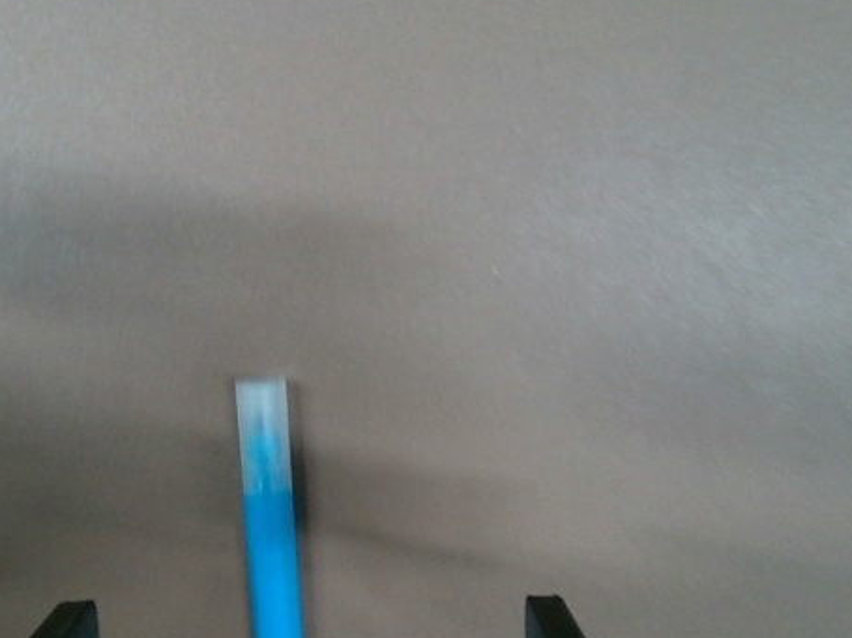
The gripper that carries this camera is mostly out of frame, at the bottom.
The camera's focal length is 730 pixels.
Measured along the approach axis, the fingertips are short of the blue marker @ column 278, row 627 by 5.3 centimeters.
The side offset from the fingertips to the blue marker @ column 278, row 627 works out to 1.4 centimeters left.
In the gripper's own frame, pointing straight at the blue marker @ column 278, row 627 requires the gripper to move down.
